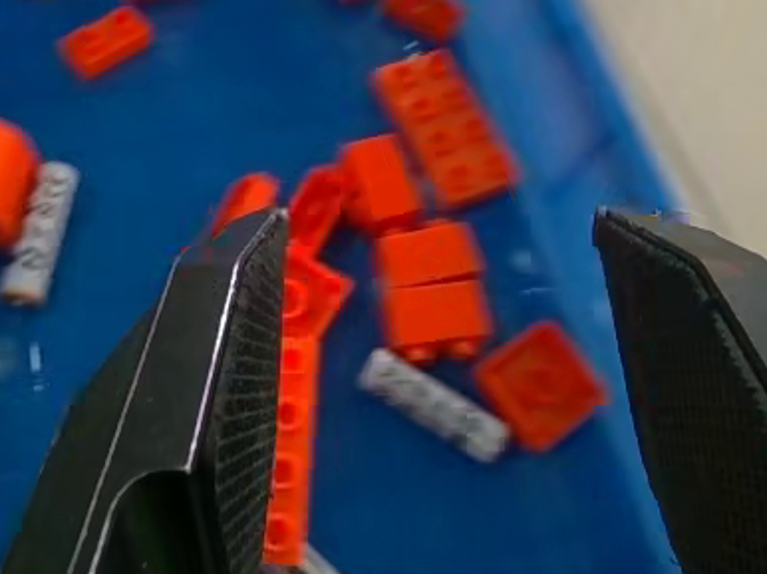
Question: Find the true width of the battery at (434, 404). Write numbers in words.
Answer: fifteen millimetres

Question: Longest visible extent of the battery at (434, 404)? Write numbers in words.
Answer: forty-nine millimetres

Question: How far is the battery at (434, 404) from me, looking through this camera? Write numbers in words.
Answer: two hundred thirty-seven millimetres

